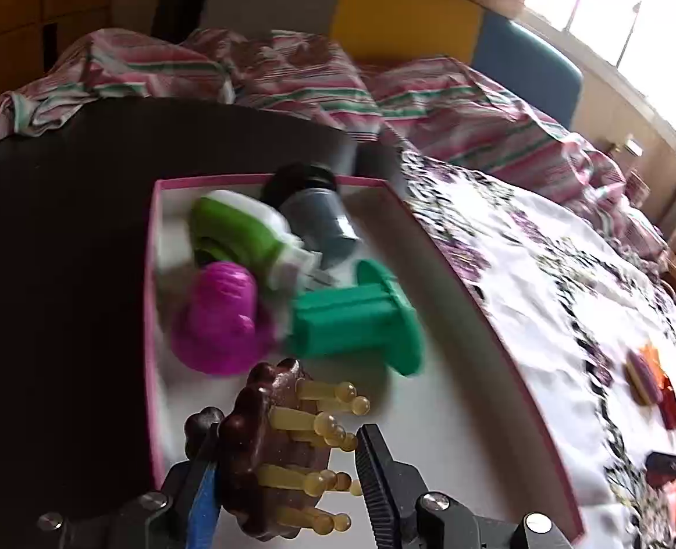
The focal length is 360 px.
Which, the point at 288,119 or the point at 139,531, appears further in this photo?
the point at 288,119

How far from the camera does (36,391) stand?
0.133m

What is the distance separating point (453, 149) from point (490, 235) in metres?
0.351

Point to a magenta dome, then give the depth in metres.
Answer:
(220, 318), 0.159 metres

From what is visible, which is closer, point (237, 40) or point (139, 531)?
point (139, 531)

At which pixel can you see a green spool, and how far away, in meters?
(354, 324), 0.178 meters

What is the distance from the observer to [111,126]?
36.7 cm

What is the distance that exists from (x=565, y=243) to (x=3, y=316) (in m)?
0.646

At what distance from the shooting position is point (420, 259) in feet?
0.869

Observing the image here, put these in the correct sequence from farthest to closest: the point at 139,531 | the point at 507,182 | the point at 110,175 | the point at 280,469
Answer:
the point at 507,182, the point at 110,175, the point at 280,469, the point at 139,531

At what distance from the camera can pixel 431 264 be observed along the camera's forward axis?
255 millimetres

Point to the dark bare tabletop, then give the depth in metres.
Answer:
(5, 280), 0.174 metres

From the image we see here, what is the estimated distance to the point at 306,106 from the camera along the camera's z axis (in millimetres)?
553

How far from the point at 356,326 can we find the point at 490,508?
0.411ft

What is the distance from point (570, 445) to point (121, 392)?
29.8cm

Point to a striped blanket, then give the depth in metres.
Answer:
(296,82), 0.609 metres

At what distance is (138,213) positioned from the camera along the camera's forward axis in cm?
25.3

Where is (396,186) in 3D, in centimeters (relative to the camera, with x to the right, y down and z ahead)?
(6.4, -9.6, 37.9)

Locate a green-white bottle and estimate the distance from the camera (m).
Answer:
[238,234], 0.180 m

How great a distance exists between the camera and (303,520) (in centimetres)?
8.5

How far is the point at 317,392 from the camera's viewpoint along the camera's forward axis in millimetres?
110

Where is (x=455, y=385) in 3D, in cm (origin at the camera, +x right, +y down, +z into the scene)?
(7.3, 6.5, 20.2)

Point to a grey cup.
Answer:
(316, 210)
